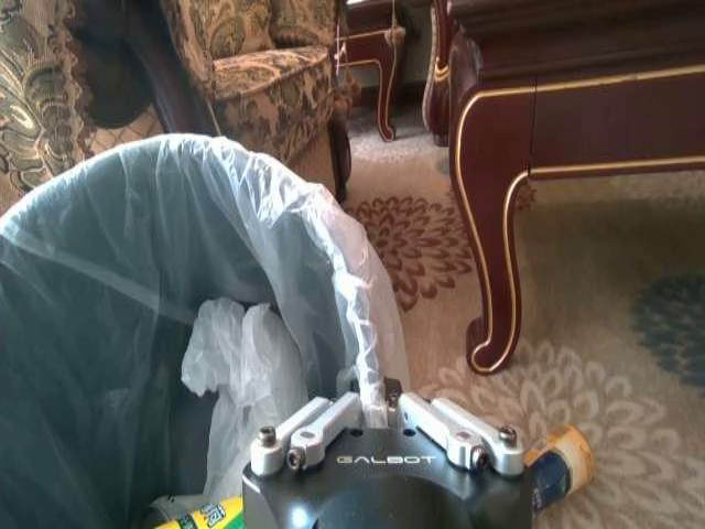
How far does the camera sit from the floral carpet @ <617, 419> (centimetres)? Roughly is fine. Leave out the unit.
59

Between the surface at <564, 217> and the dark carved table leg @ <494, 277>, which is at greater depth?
surface at <564, 217>

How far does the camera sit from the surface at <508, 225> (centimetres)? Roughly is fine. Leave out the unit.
57

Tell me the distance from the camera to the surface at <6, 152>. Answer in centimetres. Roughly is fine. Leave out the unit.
35

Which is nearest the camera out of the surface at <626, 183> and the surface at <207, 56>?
surface at <207, 56>

